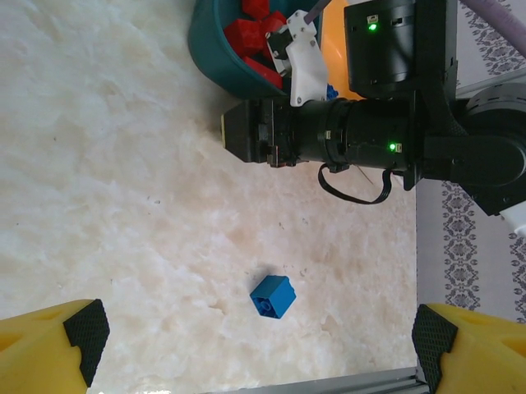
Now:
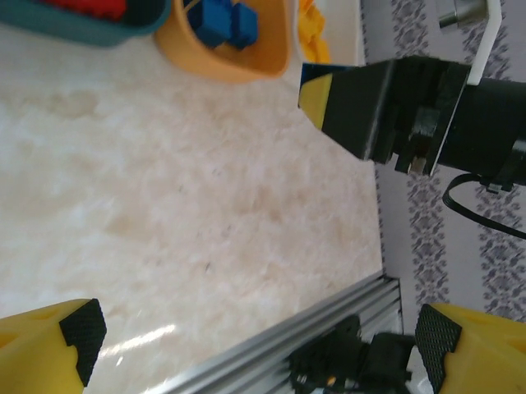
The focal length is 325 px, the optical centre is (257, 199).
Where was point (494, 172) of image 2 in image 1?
moved
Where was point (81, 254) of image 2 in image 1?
[209, 247]
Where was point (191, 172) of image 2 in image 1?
[288, 214]
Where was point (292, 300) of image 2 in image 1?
[341, 360]
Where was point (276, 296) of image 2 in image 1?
[329, 350]
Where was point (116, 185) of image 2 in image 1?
[241, 203]
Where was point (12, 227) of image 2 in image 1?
[176, 209]
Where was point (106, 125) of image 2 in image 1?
hidden
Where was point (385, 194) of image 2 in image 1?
[423, 293]
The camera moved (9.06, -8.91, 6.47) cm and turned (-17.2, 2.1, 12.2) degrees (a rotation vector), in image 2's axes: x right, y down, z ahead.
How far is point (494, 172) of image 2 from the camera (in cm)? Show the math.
Match in image 1: it moved, so can't triangulate
Depth by eye ≈ 18.6 cm
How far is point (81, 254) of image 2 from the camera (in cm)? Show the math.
Match in image 1: (209, 247)
Lens distortion: small
Corrected for the turn = (209, 247) rotated by (17.2, -2.1, -12.2) degrees = (198, 160)
Parallax in x = 198 - 81 = 117 px
Pixels from centre = 198 - 257 = -59 px
Depth = (focal length × move right - pixels from centre × move ahead) / parallax = (325 × 9.06 - (-59) × 6.47) / 117 = (2944.5 - (-381.73)) / 117 = 3326.23 / 117 = 28.4 cm
